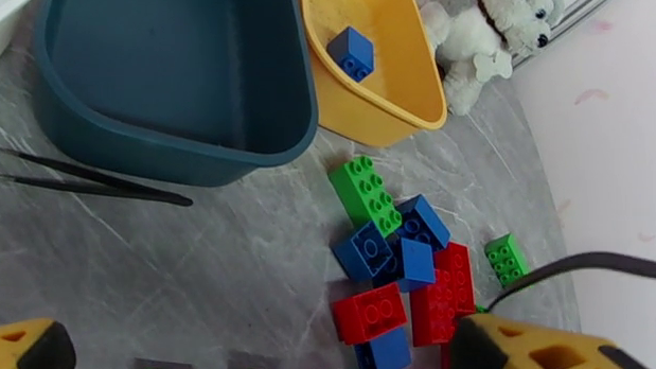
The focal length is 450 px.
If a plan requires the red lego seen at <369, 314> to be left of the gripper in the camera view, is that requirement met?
No
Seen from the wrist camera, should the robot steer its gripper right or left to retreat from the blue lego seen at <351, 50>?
Left
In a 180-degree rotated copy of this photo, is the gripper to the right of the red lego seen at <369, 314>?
Yes
